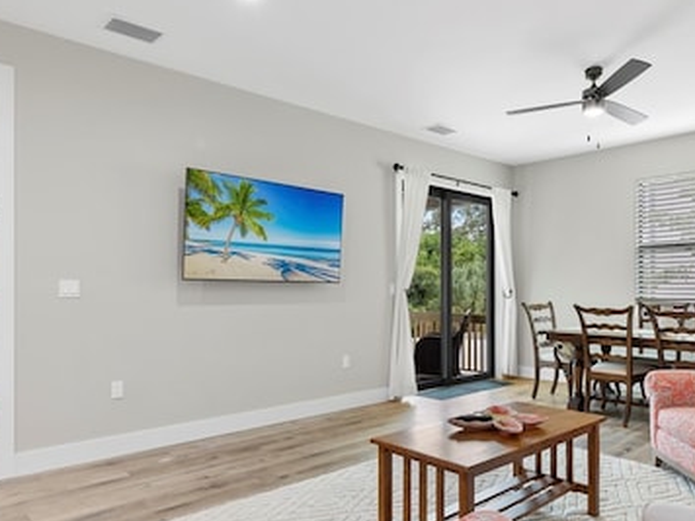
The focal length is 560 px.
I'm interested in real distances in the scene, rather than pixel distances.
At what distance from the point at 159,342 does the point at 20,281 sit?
903mm

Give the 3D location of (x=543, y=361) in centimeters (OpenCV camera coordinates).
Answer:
(206, 107, 559)

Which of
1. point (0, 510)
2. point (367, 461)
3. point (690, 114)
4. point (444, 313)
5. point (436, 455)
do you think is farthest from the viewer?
point (444, 313)

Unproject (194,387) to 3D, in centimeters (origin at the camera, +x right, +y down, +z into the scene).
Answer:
(-108, 92, 410)

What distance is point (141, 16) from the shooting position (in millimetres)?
3374

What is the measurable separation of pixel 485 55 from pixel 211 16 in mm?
1688

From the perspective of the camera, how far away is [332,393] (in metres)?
4.87

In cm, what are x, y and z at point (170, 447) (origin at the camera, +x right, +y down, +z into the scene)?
(-118, 128, 384)

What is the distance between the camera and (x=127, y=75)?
3.93 m

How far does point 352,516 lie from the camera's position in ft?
8.56

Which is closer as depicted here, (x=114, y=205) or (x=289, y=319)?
(x=114, y=205)

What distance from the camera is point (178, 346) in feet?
13.3

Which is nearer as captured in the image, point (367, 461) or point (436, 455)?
point (436, 455)

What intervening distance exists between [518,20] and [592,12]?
402mm

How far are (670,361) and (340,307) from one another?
278 centimetres

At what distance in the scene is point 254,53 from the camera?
3.80 meters

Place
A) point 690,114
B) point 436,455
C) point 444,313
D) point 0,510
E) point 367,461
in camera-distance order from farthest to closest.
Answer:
point 444,313, point 690,114, point 367,461, point 0,510, point 436,455

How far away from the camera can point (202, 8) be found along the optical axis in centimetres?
325

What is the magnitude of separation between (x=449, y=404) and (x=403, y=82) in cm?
283

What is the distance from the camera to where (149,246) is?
397cm

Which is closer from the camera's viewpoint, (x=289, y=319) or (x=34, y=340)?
(x=34, y=340)

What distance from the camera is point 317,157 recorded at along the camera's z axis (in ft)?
16.0

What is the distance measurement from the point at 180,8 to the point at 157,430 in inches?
104
